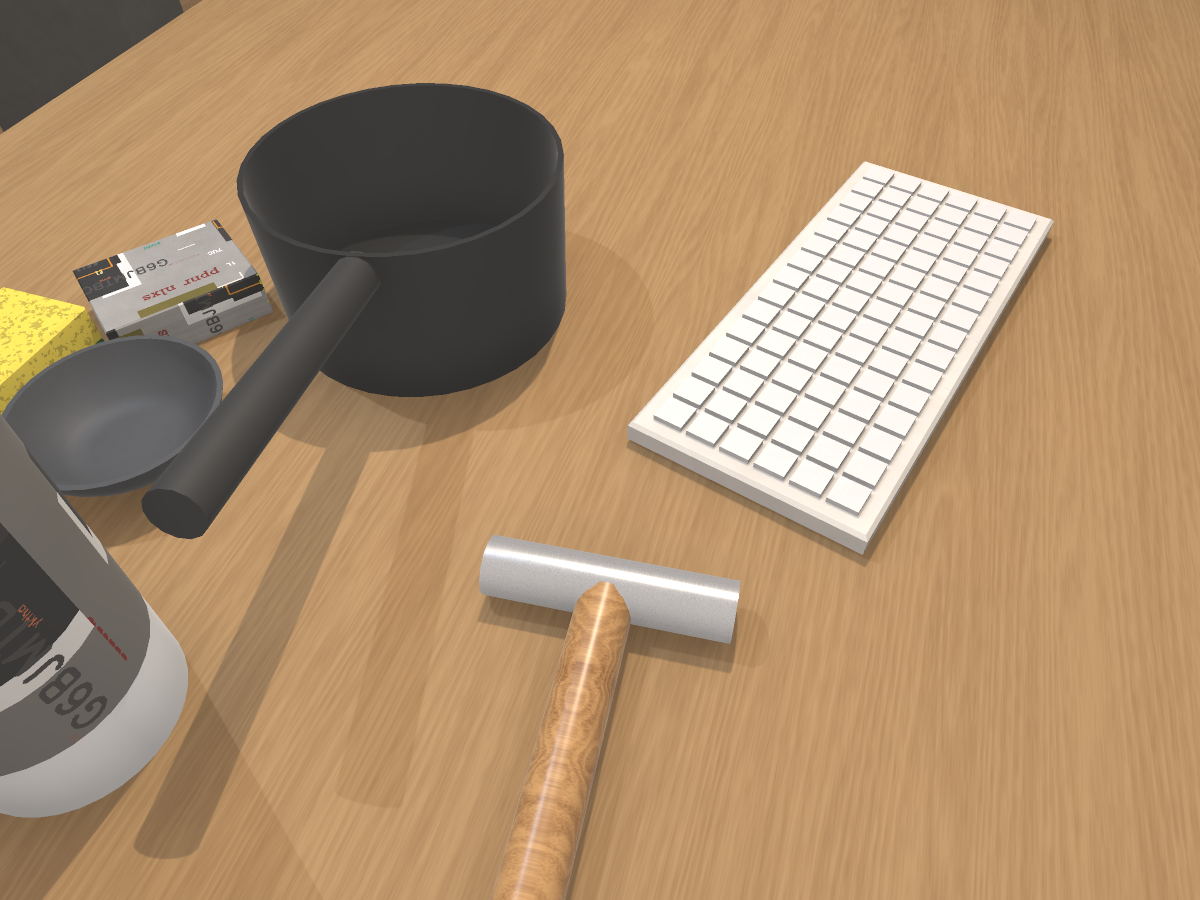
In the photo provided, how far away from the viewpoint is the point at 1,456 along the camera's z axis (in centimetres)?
25.2

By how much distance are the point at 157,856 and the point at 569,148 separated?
0.51m

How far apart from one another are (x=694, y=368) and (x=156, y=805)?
12.41 inches

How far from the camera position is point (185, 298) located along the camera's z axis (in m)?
0.48

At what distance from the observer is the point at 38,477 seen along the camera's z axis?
10.76 inches

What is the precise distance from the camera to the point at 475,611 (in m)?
0.38

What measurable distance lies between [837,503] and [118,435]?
367 mm

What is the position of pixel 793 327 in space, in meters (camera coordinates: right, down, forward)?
(0.108, -0.068, 0.481)

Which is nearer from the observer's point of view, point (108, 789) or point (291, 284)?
point (108, 789)

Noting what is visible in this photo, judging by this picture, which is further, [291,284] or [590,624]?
[291,284]

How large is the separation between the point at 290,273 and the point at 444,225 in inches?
6.50

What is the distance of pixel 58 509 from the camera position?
0.28 metres

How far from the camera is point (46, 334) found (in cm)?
46.3

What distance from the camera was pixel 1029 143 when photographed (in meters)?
0.64

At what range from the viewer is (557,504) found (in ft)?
1.39

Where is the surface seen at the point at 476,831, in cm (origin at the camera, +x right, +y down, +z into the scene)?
(-4.6, 14.3, 32.2)

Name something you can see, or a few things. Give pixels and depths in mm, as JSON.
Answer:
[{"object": "box", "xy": [176, 287], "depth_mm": 491}, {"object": "pot", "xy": [419, 300], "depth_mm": 421}]

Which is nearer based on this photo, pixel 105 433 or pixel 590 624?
pixel 590 624
